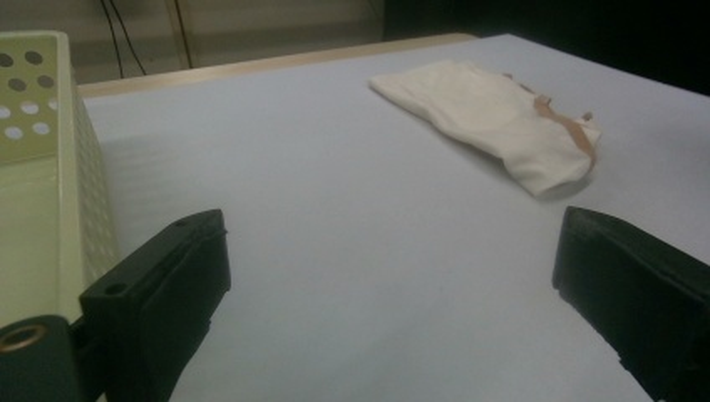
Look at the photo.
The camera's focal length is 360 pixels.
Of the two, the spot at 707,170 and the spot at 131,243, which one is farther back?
Comparing the spot at 131,243 and the spot at 707,170, the more distant object is the spot at 707,170.
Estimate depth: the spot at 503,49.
The depth of the spot at 503,49 is 21 inches.
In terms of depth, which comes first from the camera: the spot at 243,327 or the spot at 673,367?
Checking the spot at 243,327 against the spot at 673,367, the one with less depth is the spot at 673,367.
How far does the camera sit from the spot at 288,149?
Measured from the camera, the spot at 288,149 is 11 inches away.
